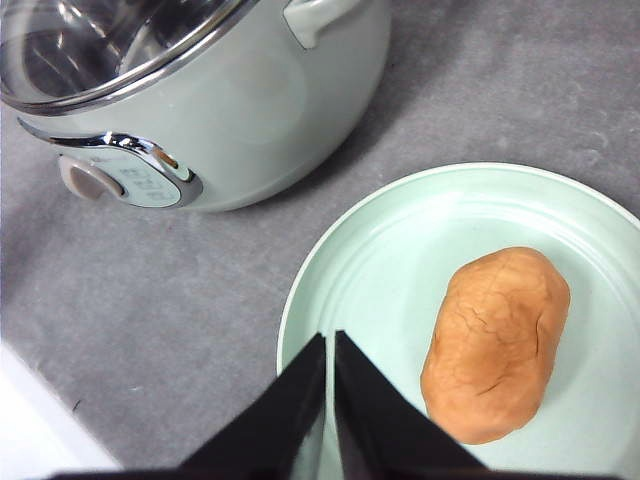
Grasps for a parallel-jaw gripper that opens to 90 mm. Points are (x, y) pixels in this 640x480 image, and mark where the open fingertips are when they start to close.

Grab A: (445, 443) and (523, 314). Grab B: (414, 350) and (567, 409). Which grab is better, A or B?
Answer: B

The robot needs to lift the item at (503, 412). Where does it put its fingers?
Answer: [[420, 317], [579, 373]]

